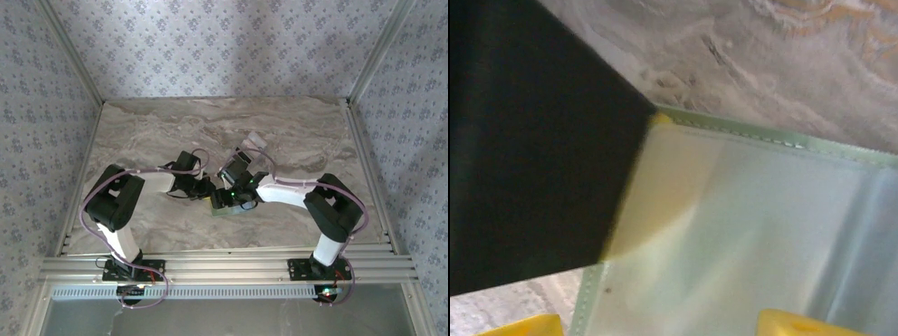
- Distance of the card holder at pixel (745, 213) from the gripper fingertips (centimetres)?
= 4.2
